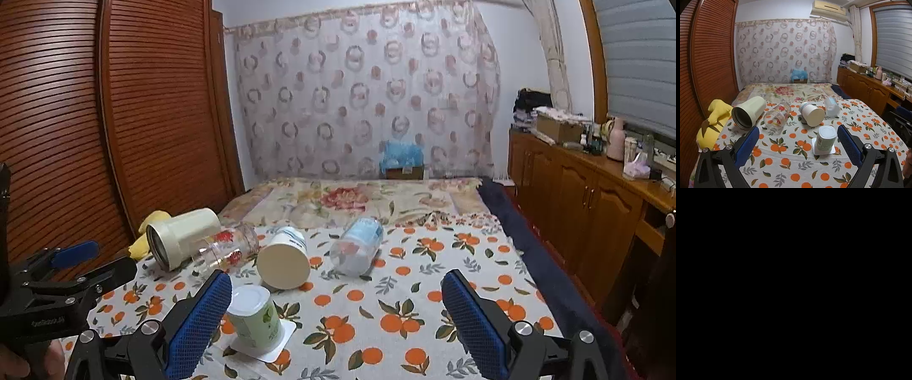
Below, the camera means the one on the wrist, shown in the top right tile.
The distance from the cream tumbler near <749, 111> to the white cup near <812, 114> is 8 inches.
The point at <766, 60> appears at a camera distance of 79 inches.
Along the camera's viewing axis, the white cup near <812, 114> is 12 inches out.
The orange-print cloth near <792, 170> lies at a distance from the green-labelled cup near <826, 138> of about 4 inches.
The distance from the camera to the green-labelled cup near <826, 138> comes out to 8 inches.
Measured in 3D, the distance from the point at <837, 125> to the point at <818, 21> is 92 inches.
